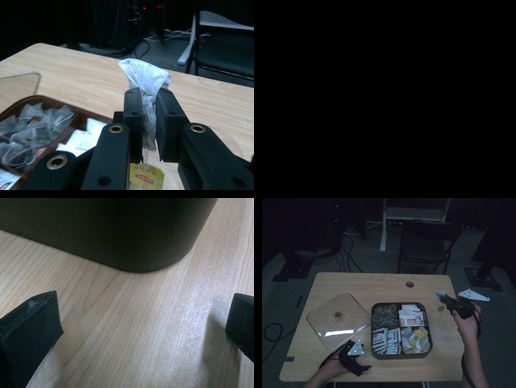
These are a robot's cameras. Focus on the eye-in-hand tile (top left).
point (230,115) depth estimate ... 343 millimeters
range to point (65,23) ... 1497 millimeters
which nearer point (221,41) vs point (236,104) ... point (236,104)
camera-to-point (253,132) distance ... 308 millimeters
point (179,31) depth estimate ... 2097 millimeters
